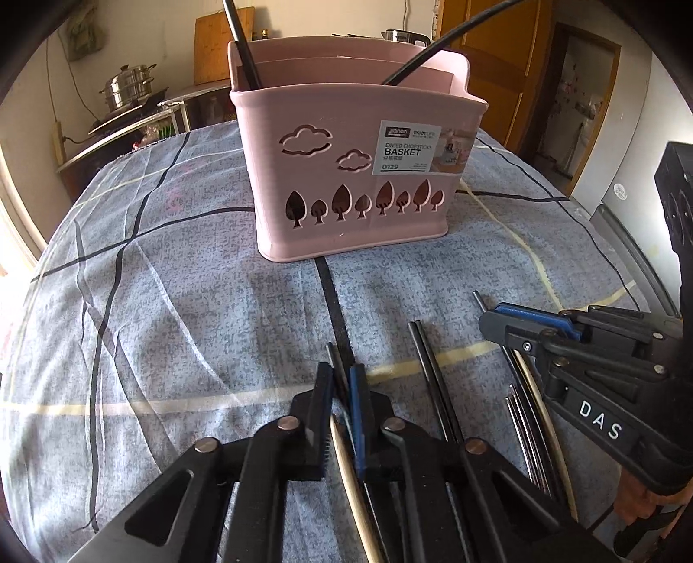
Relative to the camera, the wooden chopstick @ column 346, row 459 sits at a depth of 0.103 m.
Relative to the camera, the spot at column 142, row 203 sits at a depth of 0.209 m.
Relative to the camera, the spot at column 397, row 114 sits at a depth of 0.109 m.
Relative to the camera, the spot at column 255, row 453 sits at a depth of 0.064 m.
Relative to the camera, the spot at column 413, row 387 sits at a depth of 0.124 m.
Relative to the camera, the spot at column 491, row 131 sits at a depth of 1.182 m.
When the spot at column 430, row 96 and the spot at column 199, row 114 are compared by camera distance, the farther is the spot at column 199, row 114.
